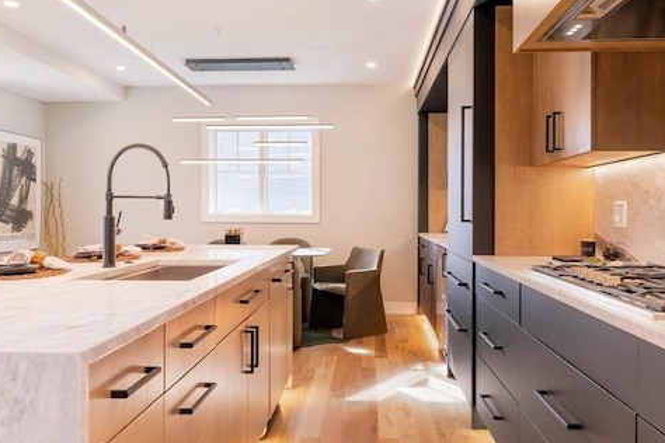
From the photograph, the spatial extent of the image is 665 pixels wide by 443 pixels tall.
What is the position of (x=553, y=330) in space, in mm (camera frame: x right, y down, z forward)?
(656, 322, 1491)

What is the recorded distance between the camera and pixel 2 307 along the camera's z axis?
1.26 meters

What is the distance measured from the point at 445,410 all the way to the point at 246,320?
1.47 m

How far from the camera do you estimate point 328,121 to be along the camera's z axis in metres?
5.99

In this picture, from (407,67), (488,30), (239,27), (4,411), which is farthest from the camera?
(407,67)

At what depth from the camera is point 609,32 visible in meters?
1.68

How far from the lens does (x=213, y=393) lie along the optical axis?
5.25 feet

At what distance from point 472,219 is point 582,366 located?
57.8 inches

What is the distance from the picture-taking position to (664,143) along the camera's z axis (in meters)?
1.97

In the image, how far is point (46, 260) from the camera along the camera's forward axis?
2031 millimetres

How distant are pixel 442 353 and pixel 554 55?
8.14 feet

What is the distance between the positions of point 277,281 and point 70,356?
1991 mm

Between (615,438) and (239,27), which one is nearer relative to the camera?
(615,438)

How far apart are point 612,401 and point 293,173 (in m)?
5.18

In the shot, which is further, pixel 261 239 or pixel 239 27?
pixel 261 239

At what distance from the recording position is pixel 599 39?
1711 mm

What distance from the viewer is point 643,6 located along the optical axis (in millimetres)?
1674

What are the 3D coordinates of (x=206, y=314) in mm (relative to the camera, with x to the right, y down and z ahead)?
(-371, 278, 1559)

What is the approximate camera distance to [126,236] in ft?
20.6

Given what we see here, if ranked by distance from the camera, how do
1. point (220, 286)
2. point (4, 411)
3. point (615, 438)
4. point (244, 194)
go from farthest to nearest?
1. point (244, 194)
2. point (220, 286)
3. point (615, 438)
4. point (4, 411)

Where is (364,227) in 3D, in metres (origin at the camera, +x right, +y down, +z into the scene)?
(0.37, 0.07, 5.94)

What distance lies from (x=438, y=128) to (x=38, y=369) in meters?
5.11

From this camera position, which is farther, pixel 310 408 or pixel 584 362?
pixel 310 408
